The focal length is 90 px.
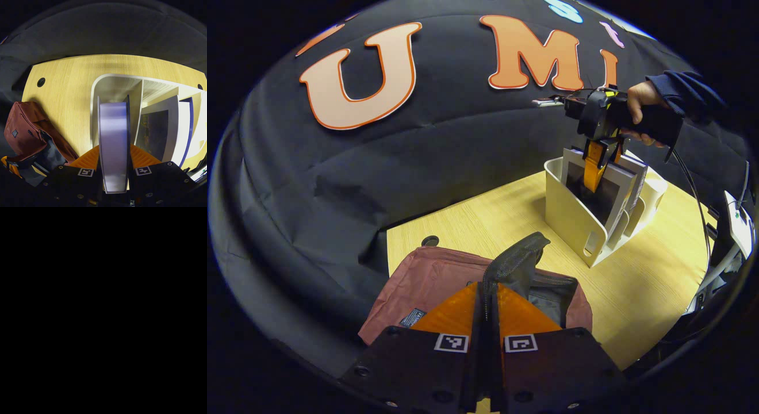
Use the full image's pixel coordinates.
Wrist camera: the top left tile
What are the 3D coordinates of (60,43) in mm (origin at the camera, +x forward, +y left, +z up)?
(231, 155, 238)

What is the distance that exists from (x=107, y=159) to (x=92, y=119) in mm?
87

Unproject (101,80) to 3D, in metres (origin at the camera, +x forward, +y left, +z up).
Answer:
(0.164, 0.004, 0.047)

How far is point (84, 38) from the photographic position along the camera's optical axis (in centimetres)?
22.4

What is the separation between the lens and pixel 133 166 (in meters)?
0.073

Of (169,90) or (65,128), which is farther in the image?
(65,128)

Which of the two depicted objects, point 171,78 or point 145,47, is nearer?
point 145,47

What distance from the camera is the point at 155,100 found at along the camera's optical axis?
0.819 feet

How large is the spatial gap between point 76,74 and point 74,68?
0.036 m

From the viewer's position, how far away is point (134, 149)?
0.366 feet

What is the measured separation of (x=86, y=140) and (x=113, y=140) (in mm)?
247

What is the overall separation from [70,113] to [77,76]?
17.7cm

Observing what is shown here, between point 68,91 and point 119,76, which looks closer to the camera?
point 119,76

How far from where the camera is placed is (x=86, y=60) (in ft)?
1.258

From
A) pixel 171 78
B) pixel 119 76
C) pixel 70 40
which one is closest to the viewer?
pixel 119 76

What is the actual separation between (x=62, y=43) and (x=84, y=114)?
12.27 inches

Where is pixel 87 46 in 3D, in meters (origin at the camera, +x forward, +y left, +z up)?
(0.285, 0.068, 0.241)

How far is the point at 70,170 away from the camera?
6.2 centimetres

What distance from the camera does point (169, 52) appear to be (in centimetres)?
22.6

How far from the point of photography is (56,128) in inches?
13.27

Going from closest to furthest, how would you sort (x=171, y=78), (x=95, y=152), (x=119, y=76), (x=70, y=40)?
1. (x=95, y=152)
2. (x=119, y=76)
3. (x=70, y=40)
4. (x=171, y=78)

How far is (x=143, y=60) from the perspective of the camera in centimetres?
35.7

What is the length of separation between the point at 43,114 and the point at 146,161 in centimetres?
39.1
